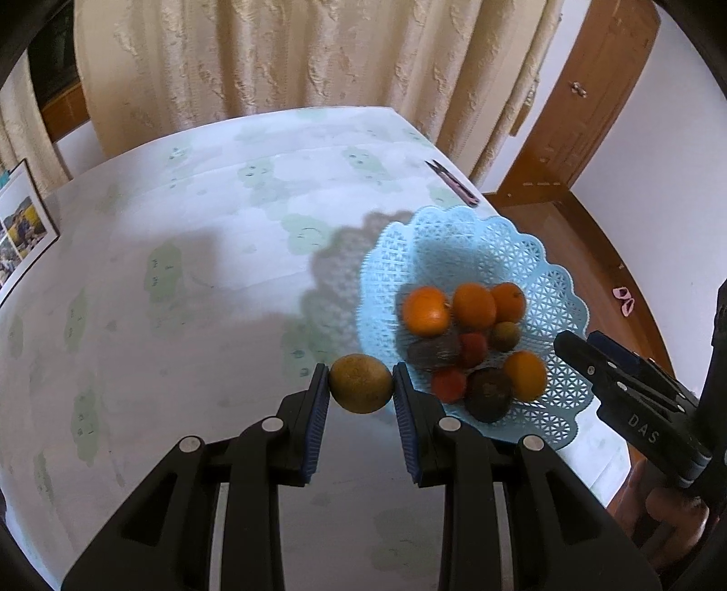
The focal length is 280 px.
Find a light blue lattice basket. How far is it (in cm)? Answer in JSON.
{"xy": [443, 249], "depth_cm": 24.0}
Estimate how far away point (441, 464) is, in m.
0.063
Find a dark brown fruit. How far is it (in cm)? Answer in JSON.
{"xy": [488, 397], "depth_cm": 17.7}
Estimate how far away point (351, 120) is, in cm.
38.7
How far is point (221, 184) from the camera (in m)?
0.277
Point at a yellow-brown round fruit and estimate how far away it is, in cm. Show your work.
Location: (359, 382)
Edge pixels: (361, 353), (361, 413)
Span in pixels = 413 - 353 = 60 px
Actual span: about 2.6 cm
Depth = focal length * actual span / span in pixels = 280 * 2.6 / 60 = 12.1 cm
